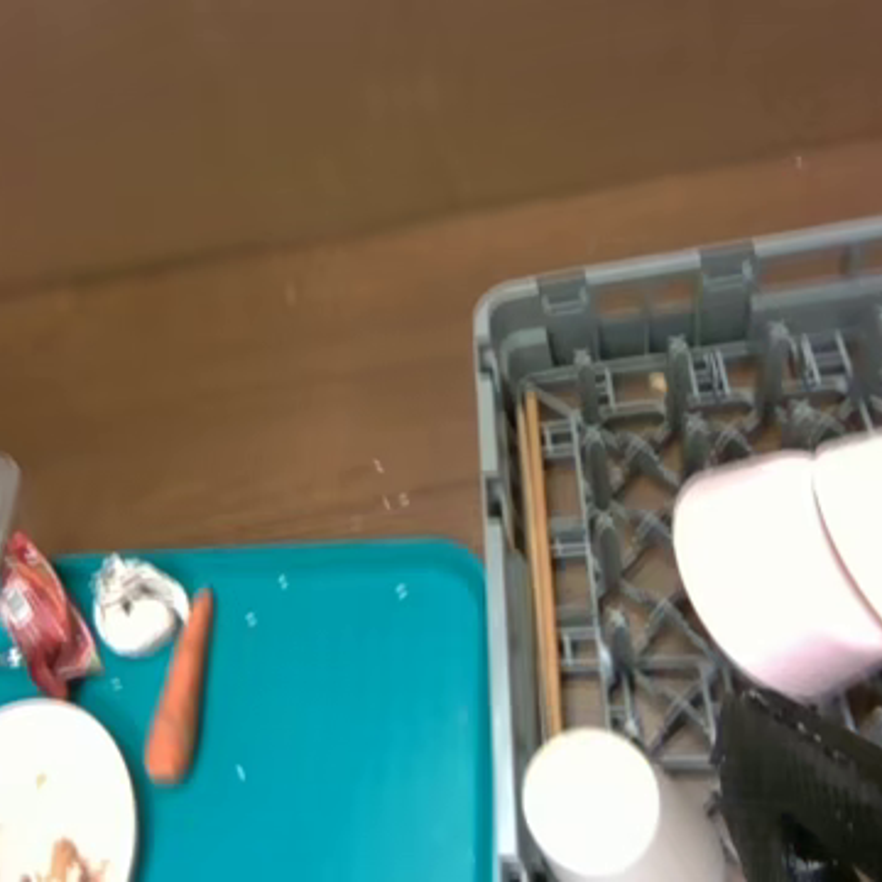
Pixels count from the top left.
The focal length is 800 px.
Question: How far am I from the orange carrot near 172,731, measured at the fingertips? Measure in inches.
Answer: 17.4

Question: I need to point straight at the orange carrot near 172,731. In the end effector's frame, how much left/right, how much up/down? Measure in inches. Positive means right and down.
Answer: -4.3, 11.9

